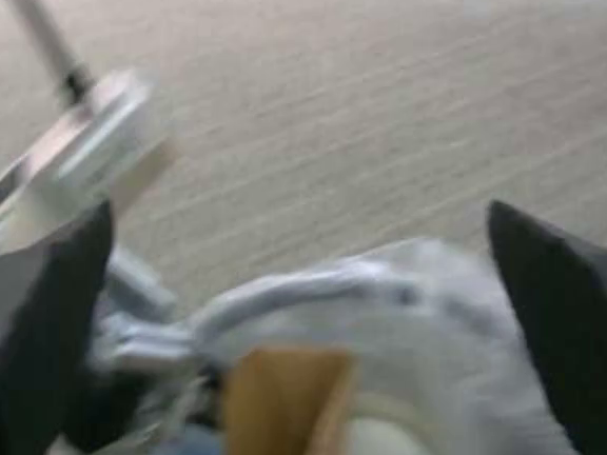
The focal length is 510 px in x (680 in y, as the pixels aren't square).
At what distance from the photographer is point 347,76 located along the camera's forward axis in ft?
4.327

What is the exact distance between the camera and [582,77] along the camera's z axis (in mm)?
1262

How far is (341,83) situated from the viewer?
1290 mm

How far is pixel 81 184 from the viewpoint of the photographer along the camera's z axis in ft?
0.503

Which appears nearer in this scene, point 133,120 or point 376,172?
point 133,120

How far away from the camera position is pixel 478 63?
1349 millimetres

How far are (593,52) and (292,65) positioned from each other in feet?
2.559

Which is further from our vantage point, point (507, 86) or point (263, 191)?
point (507, 86)

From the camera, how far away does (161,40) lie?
150.8cm

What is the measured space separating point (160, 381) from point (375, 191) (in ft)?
2.676

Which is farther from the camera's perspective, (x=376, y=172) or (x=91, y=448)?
(x=376, y=172)

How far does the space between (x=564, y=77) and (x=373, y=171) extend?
58.2 centimetres

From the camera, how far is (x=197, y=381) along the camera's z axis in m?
0.186

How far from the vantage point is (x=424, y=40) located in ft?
4.812

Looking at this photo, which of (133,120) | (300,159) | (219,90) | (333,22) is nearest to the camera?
(133,120)

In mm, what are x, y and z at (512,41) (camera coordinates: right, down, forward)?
(570, -384, 1438)

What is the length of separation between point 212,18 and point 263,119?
2.014 feet

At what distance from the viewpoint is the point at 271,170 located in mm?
1023

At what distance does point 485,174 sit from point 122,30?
3.793 ft

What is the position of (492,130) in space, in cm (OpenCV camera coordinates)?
(39.7, -15.5, 110.6)

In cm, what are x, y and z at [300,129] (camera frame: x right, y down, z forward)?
(-0.9, -16.5, 113.4)

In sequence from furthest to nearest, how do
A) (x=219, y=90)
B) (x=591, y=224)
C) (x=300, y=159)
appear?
(x=219, y=90), (x=300, y=159), (x=591, y=224)

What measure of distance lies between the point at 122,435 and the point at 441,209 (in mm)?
807
